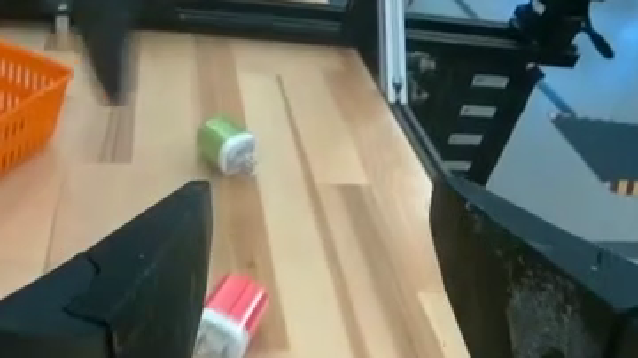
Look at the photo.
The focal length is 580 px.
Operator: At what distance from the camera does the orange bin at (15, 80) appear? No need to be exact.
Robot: About 41 cm.
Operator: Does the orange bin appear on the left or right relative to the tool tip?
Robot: Left.
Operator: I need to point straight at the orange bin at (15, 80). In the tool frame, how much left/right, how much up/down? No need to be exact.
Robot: Left 20 cm, then down 7 cm.
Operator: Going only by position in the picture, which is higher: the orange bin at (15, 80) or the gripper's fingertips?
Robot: The orange bin at (15, 80).
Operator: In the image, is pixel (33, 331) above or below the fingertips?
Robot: Below.
